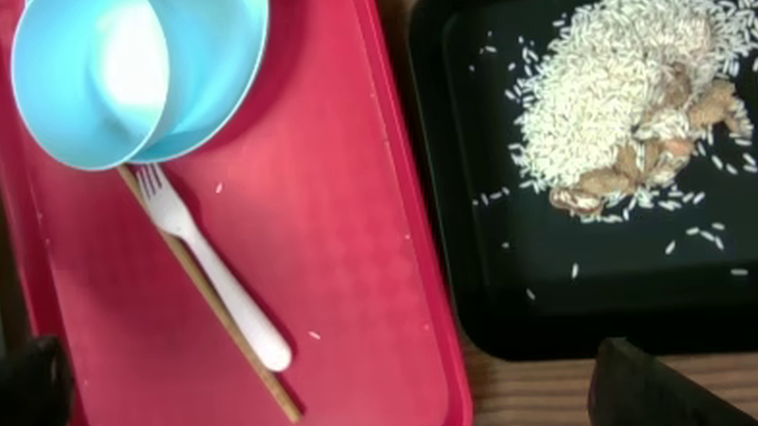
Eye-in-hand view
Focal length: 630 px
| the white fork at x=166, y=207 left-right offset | 0.106 meters to the left |
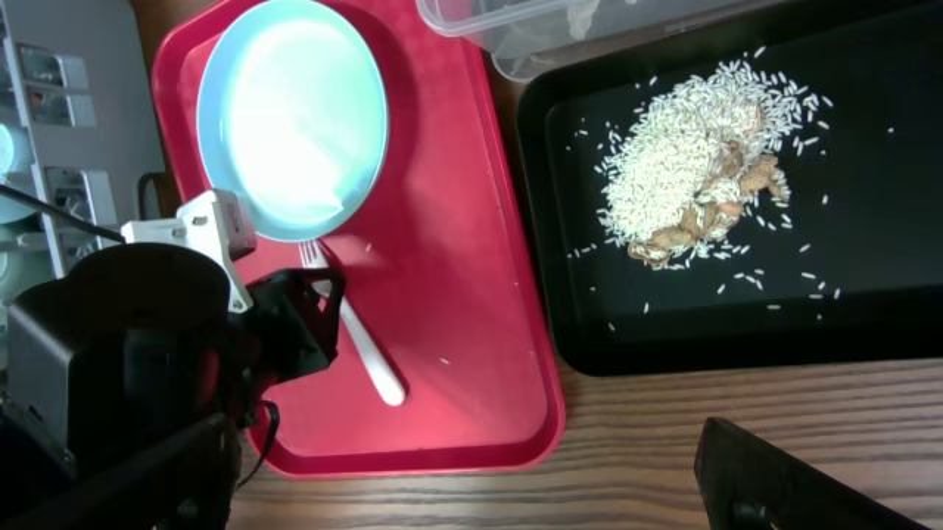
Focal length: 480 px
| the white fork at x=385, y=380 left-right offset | 0.067 meters to the left |
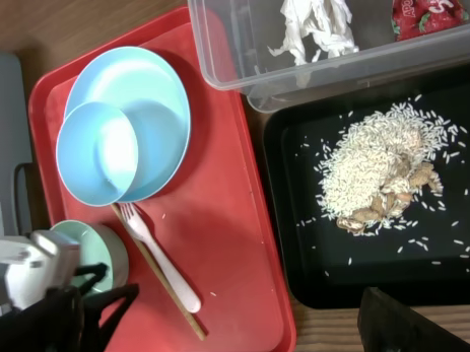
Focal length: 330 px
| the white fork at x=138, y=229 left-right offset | 0.101 meters to the left |
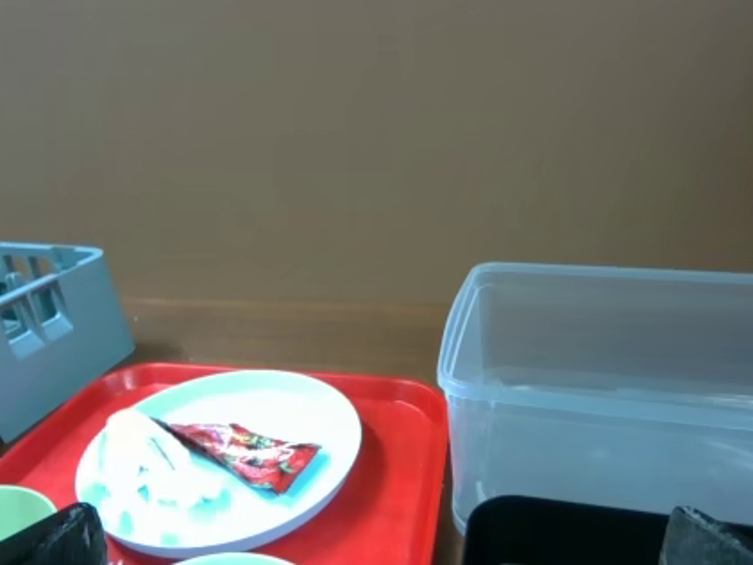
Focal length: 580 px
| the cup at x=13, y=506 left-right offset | 0.199 meters to the left |
